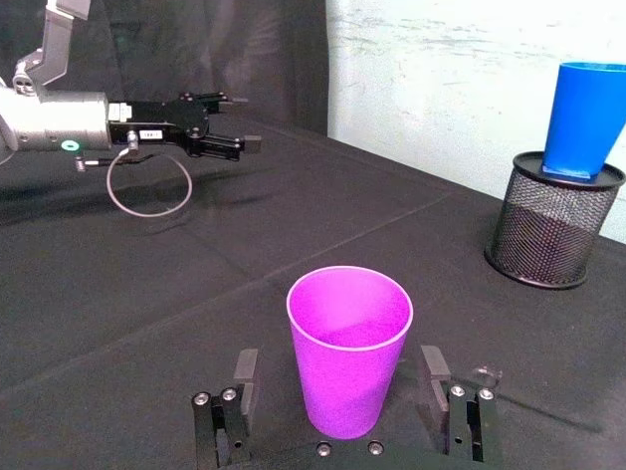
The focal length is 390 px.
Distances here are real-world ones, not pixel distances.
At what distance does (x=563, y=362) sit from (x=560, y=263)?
9.9 centimetres

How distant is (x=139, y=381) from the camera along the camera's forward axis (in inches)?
9.84

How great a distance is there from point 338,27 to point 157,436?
104.0 centimetres

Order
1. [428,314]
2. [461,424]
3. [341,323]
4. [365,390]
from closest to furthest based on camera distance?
[461,424], [365,390], [341,323], [428,314]

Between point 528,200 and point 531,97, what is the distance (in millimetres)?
463

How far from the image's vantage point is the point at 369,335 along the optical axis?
0.232 metres

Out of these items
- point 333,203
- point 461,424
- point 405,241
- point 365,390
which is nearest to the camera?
point 461,424

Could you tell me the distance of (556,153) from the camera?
1.083ft

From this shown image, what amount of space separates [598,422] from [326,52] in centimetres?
95.6

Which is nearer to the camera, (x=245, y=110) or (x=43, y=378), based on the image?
(x=43, y=378)

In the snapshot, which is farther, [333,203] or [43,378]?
[333,203]

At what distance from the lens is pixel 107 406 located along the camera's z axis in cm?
23.4

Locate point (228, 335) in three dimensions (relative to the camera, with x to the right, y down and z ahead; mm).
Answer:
(-62, 74, 288)

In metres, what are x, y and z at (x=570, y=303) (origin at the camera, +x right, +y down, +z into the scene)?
(0.216, 0.057, 0.327)

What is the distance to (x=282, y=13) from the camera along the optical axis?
33.54 inches

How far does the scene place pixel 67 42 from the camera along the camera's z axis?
1.040 ft

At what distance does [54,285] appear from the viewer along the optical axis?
1.106ft

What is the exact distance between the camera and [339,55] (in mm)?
1040

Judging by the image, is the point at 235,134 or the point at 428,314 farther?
the point at 235,134

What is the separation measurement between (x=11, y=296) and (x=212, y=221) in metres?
0.195

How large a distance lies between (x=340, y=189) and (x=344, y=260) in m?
0.172

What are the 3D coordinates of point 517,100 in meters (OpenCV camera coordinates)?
(0.370, -0.245, 0.707)

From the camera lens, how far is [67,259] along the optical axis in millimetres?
373
